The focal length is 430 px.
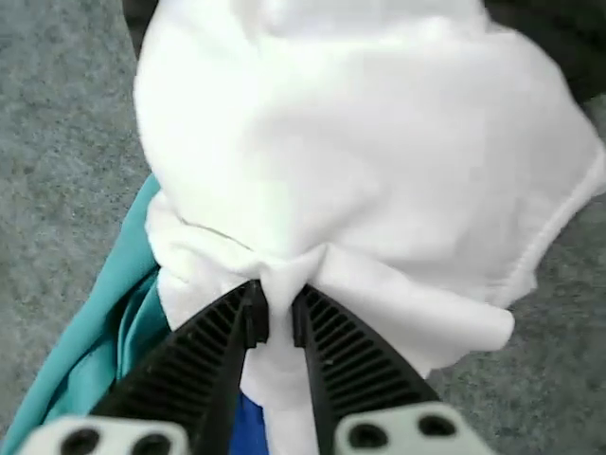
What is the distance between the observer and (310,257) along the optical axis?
0.140 meters

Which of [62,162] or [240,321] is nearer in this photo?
[240,321]

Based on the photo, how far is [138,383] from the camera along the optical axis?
0.087m

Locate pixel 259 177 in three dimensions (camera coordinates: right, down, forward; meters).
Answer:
(-0.011, -0.015, 0.146)

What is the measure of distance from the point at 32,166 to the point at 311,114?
0.157 metres

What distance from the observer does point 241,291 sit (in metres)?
0.127

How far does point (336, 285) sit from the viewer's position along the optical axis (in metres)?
0.140

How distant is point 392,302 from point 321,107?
70 mm

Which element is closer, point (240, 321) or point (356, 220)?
point (240, 321)

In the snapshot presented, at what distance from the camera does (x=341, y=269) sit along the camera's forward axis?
14.2cm

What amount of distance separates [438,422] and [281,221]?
8.1 cm

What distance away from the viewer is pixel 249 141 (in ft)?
0.477

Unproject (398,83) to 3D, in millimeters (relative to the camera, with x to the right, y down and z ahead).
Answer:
(38, -49, 153)

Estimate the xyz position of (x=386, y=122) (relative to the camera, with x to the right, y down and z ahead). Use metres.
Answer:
(0.034, -0.035, 0.152)

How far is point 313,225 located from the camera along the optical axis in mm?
143

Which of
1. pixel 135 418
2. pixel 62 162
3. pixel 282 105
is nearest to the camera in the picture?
pixel 135 418

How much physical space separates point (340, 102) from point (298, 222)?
0.145 ft

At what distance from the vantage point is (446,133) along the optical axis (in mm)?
156

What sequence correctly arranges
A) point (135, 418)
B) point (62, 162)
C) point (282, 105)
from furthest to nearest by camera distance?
1. point (62, 162)
2. point (282, 105)
3. point (135, 418)

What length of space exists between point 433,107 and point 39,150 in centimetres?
19.1

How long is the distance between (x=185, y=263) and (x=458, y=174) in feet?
0.340

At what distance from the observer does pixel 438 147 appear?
155mm

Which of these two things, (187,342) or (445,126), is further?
(445,126)
